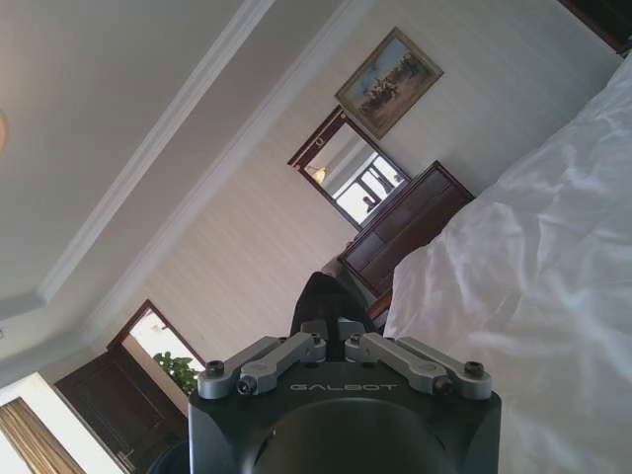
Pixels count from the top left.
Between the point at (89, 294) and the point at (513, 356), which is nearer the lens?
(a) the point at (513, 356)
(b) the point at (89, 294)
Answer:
a
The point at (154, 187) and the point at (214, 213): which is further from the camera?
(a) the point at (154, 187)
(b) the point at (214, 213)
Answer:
b
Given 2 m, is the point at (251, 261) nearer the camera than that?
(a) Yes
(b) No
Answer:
b
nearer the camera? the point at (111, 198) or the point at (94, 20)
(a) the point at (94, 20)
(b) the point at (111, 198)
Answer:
a
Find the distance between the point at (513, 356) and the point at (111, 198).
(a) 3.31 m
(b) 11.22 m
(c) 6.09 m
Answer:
a
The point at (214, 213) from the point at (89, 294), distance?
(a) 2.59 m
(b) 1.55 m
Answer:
b
